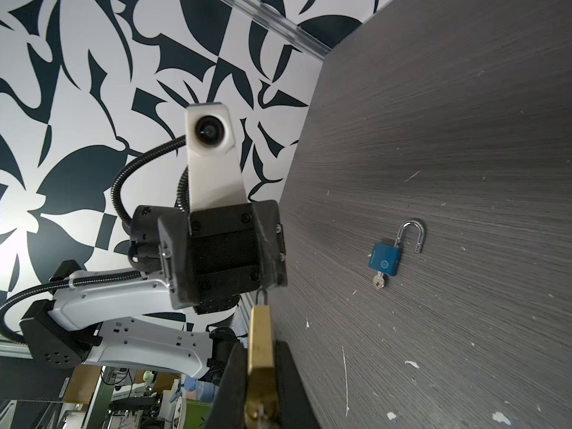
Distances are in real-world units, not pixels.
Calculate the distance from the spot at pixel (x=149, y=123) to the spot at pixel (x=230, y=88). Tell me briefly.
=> Roughly 249 millimetres in a straight line.
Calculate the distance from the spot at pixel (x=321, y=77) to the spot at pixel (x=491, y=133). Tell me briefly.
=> Roughly 533 millimetres in a straight line.
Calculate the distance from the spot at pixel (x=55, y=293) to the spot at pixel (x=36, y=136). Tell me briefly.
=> Roughly 484 millimetres in a straight line.
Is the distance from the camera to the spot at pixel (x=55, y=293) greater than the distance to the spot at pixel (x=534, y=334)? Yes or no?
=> Yes
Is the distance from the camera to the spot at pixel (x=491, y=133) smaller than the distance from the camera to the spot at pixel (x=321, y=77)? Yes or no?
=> Yes
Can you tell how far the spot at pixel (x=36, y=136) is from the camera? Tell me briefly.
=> It's roughly 530 millimetres from the lens.
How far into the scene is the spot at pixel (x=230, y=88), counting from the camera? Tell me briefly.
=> Around 698 millimetres.
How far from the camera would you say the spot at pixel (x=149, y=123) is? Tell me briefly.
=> Depth: 626 millimetres.
